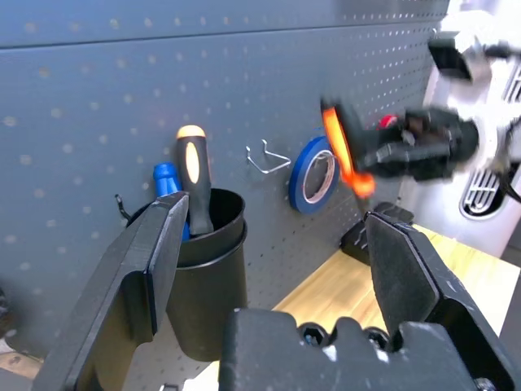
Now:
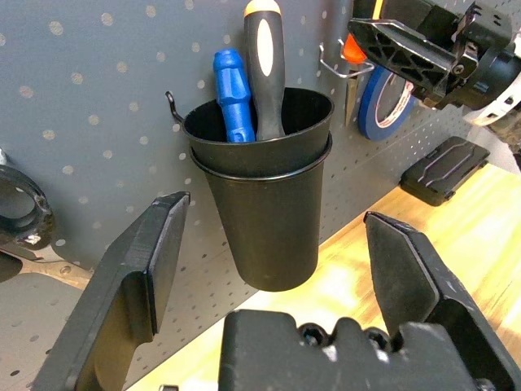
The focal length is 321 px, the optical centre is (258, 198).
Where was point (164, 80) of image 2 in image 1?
[113, 185]
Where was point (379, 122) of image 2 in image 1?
[308, 199]
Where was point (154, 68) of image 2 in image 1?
[104, 178]
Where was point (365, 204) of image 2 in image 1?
[309, 269]
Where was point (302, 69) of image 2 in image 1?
[232, 166]
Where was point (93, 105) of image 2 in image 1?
[51, 212]
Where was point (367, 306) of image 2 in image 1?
hidden
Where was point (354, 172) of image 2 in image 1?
[293, 242]
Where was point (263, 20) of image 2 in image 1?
[190, 143]
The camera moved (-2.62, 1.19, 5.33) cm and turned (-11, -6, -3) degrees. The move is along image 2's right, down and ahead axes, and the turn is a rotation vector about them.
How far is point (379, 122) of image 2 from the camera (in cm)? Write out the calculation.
Match in image 1: (308, 199)
Lens distortion: small
With the camera's turn undone = (308, 199) rotated by (11, 6, 3) degrees = (346, 140)
Disparity in x = 346 - 379 = -33 px
Pixels from centre = 346 - 258 = 88 px
Depth = (focal length · move right - pixels from centre · move ahead) / disparity = (321 · (-2.62) - 88 · 5.33) / (-33) = (-841.02 - 469.04) / (-33) = -1310.06 / (-33) = 39.7 cm
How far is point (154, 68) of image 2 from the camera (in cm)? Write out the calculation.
Match in image 1: (104, 178)
Lens distortion: small
With the camera's turn undone = (104, 178) rotated by (11, 6, 3) degrees = (142, 110)
Disparity in y = 110 - 68 = 42 px
Pixels from centre = 110 - 198 = -88 px
Depth = (focal length · move down - pixels from centre · move ahead) / disparity = (321 · 1.19 - (-88) · 5.33) / 42 = (381.99 - (-469.04)) / 42 = 851.03 / 42 = 20.3 cm
